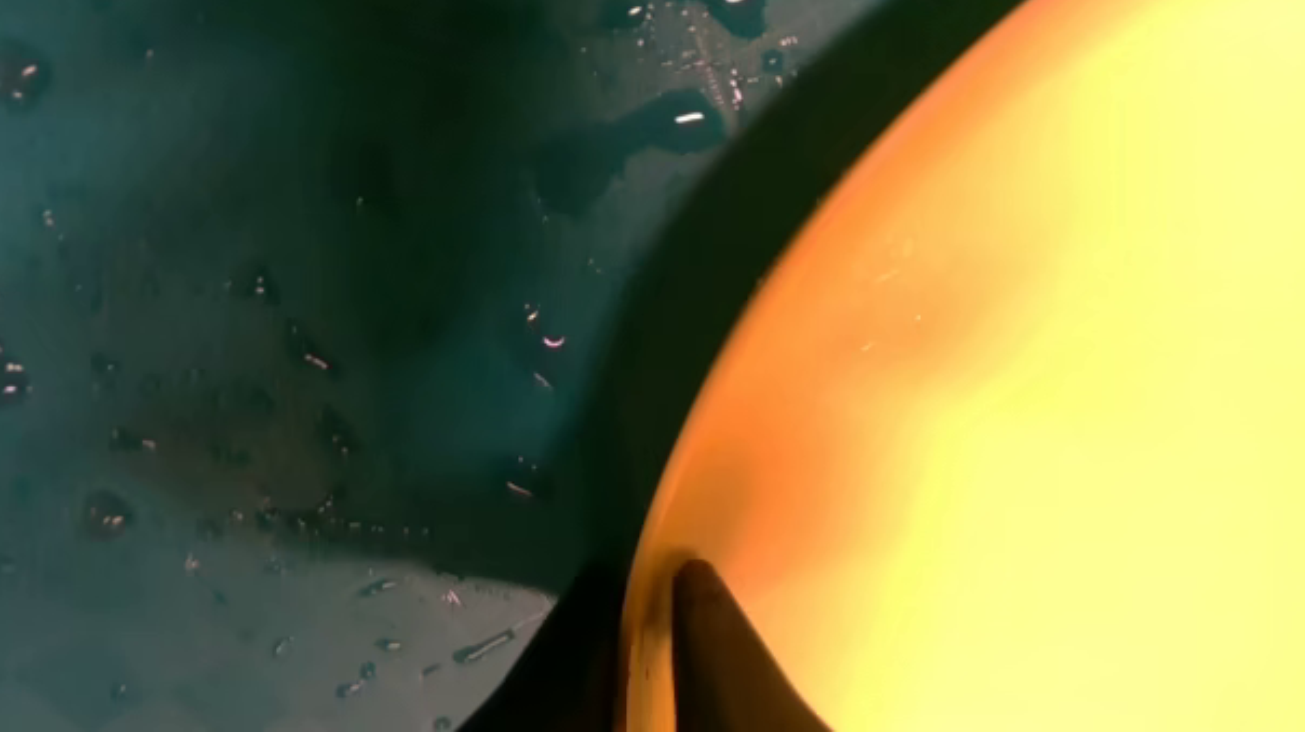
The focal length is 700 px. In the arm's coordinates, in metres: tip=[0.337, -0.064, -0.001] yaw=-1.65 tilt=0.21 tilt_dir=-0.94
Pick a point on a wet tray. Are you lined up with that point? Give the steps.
Wet tray: at (210, 279)
Going straight down, the gripper lands at: (640, 593)
Offset right in the picture ≈ -0.048 m
Offset up in the picture ≈ 0.043 m
Picture right, in the arm's axes = (cos(yaw), sin(yaw)) = (cos(-1.65), sin(-1.65)) = (-0.079, -0.997)
Picture up, in the arm's axes = (-sin(yaw), cos(yaw)) = (0.997, -0.079)
Move = offset right * picture right + offset up * picture up = -0.048 * (-0.079, -0.997) + 0.043 * (0.997, -0.079) = (0.047, 0.044) m
New position = tip + move = (0.337, -0.064) + (0.047, 0.044) = (0.384, -0.020) m
Length of the move = sqrt(0.047^2 + 0.044^2) = 0.064 m
Lined up (within 0.02 m)? 0.064 >= 0.02, so no
